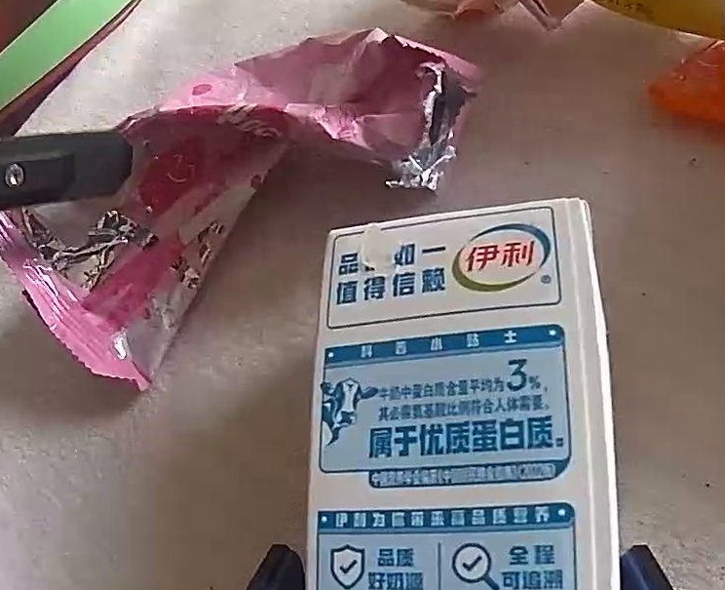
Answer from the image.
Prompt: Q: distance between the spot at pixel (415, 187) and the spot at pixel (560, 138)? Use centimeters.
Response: roughly 4.2 cm

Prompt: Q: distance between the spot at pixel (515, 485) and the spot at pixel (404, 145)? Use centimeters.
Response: roughly 9.0 cm

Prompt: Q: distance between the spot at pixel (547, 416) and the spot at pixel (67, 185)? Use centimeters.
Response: roughly 13.0 cm

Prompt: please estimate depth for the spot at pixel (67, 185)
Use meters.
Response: roughly 0.143 m

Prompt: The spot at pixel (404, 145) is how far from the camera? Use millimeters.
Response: roughly 144 mm

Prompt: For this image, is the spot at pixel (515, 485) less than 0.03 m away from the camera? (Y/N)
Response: N

